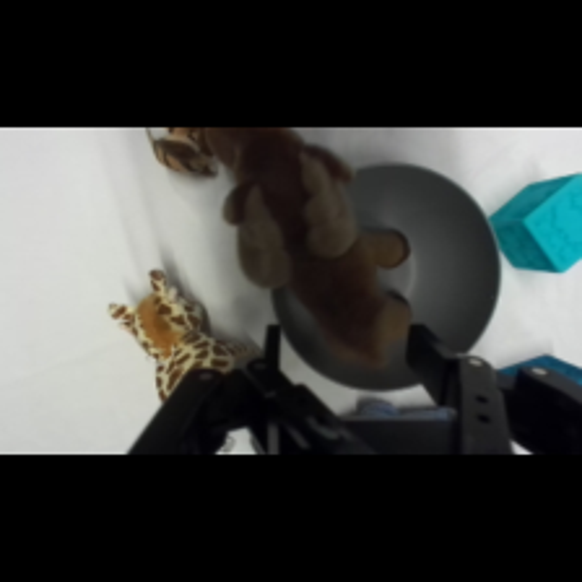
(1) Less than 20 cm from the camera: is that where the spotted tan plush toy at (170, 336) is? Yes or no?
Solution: no
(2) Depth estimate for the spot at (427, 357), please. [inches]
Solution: ~5.2 in
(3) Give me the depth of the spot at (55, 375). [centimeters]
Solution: ~31.1 cm
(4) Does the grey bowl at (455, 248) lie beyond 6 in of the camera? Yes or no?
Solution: yes
